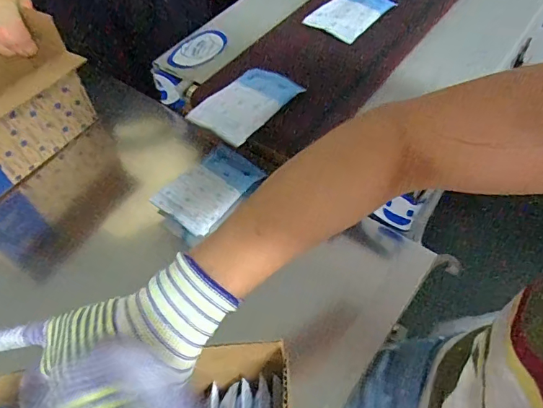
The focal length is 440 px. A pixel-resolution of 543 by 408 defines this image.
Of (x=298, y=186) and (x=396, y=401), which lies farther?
(x=396, y=401)

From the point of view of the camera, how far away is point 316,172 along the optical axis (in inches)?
12.70

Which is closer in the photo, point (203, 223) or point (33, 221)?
point (203, 223)

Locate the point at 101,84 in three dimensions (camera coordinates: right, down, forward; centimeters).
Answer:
(-32.8, -22.9, 85.8)

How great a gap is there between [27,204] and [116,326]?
0.462 metres

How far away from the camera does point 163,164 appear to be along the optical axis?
1.024 metres

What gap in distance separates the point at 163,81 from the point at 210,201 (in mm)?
230

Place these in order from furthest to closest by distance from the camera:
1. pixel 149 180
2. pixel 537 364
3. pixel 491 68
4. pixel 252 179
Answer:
pixel 491 68
pixel 149 180
pixel 252 179
pixel 537 364

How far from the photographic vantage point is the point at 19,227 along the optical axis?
25.40 inches

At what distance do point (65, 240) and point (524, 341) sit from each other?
694 mm

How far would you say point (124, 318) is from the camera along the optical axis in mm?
272

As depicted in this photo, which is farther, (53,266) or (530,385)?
(53,266)

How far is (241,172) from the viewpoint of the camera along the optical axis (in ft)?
1.917

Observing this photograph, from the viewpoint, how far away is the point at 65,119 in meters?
0.638

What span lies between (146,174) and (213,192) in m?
0.521

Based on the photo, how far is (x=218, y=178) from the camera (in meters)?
0.574

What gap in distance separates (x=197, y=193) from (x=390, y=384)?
13.14 inches

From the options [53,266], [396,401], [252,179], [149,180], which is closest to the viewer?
[396,401]

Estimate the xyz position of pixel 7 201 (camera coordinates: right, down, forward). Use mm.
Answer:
(-369, -3, 617)

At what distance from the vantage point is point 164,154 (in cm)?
101.3

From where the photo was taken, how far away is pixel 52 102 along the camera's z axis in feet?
2.008

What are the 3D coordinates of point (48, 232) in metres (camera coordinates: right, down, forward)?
(-0.354, 0.046, 0.699)

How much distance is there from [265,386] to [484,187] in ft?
0.717
